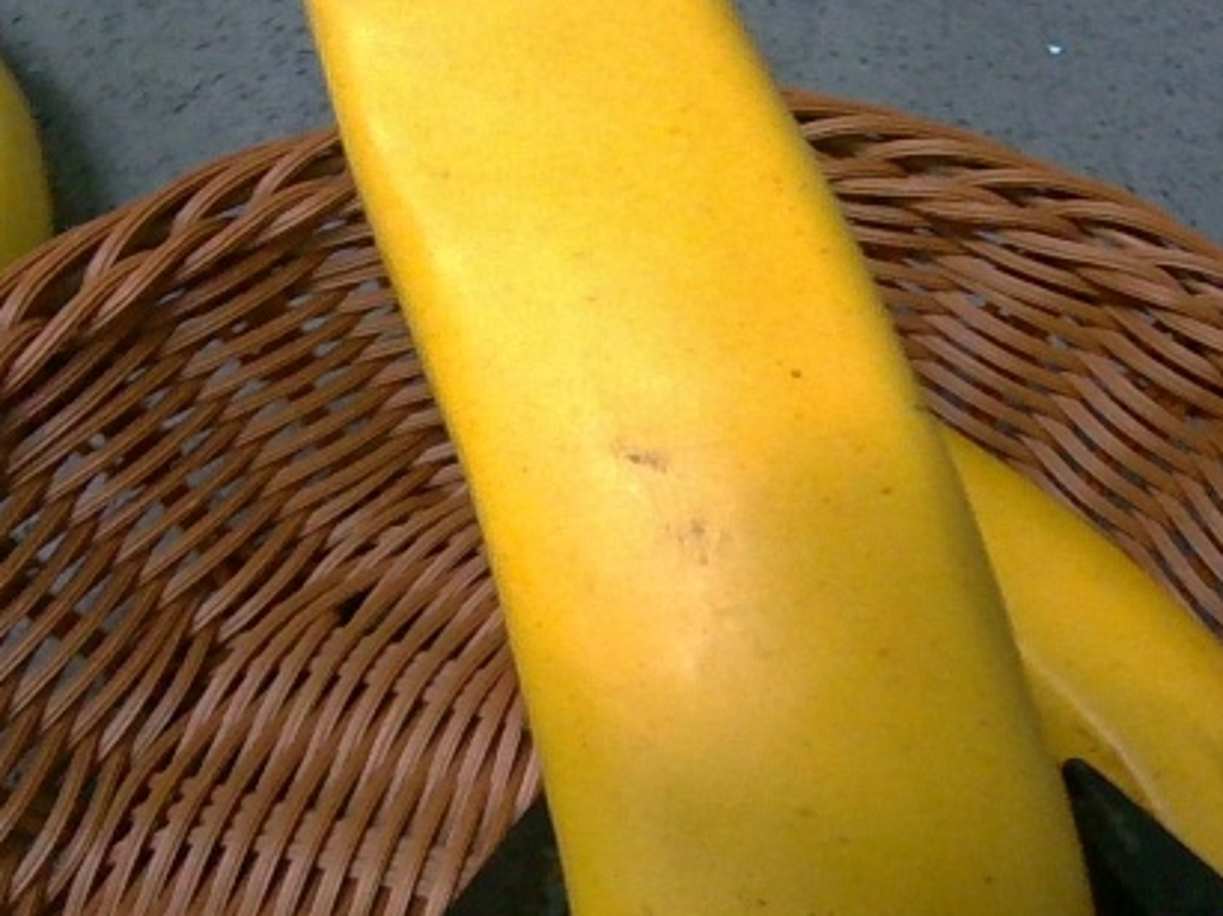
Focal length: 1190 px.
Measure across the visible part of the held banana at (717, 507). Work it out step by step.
Physical size ≈ 3.1 cm
Edge pixels: (493, 562), (947, 452)
Size in pixels = √((947 - 493)² + (562 - 452)²) = 467 px
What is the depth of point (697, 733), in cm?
7.0
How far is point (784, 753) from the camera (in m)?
0.069
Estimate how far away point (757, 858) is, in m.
0.068
